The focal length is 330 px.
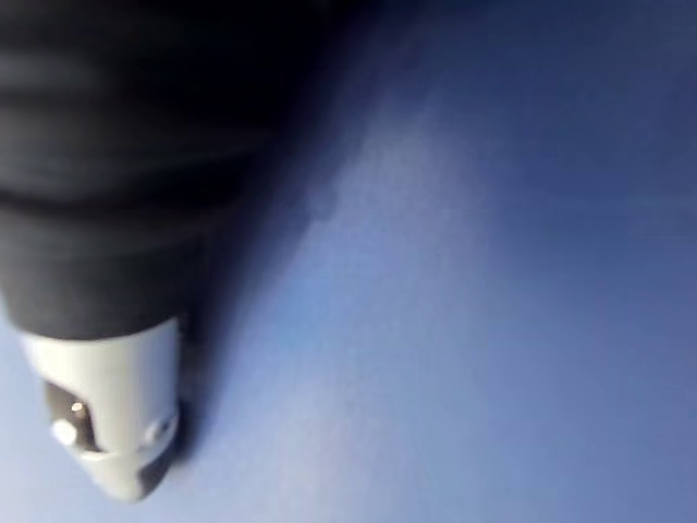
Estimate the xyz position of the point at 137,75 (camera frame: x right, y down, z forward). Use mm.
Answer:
(-54, -53, 89)

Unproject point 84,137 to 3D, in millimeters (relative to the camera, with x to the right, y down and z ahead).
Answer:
(-70, -37, 90)

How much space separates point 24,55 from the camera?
0.289 feet

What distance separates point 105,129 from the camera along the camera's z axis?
0.300 feet

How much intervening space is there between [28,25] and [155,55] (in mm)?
35

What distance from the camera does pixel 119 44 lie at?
8.6 centimetres

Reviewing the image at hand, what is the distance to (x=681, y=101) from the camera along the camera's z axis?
9.3 cm

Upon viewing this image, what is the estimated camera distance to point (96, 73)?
0.275 ft

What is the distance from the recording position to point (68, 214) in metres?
0.093

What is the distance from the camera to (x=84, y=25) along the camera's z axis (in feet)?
0.293

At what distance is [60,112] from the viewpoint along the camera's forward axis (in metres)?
0.086

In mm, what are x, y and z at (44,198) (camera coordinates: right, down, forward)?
(-82, -21, 91)

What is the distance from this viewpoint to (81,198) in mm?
92
